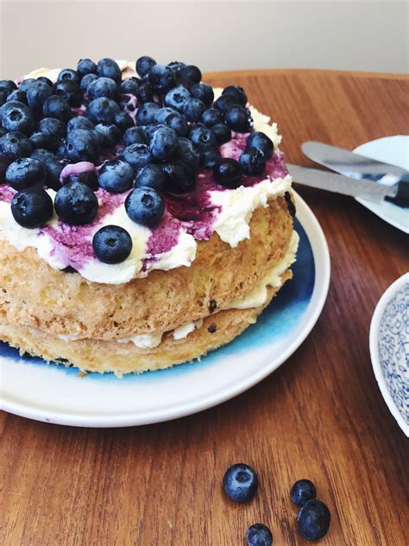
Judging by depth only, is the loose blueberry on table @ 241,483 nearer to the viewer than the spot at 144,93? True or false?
True.

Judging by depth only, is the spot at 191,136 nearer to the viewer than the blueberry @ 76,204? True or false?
False.

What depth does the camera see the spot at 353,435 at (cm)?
Its depth is about 35.9 cm.

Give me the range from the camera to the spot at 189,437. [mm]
354 mm.

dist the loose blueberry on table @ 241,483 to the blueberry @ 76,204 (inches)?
About 4.7 in apart.

